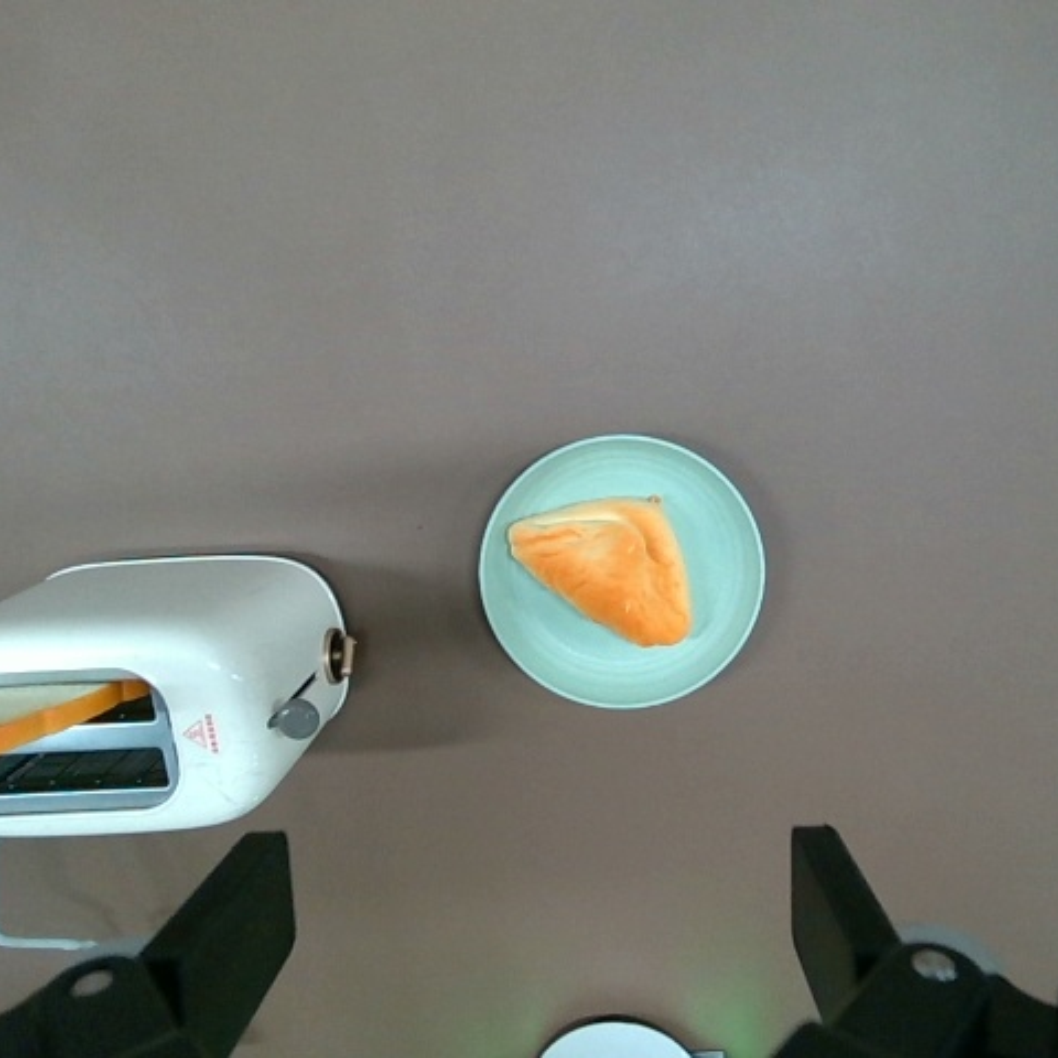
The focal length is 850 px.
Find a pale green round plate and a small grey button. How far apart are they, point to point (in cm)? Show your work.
Pale green round plate: at (565, 651), depth ~ 62.6 cm
Small grey button: at (296, 717), depth ~ 48.9 cm
Gap in the image plane ~ 15.1 cm
Depth gap = 62.6 - 48.9 = 13.7 cm
Total distance = sqrt(gap in the image plane**2 + depth gap**2) = sqrt(15.1**2 + 13.7**2) = 20.4 cm
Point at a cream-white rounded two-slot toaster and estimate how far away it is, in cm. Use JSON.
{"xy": [236, 644], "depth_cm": 48.7}
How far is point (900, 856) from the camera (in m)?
0.670
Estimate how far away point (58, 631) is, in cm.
47.9
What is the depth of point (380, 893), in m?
0.688
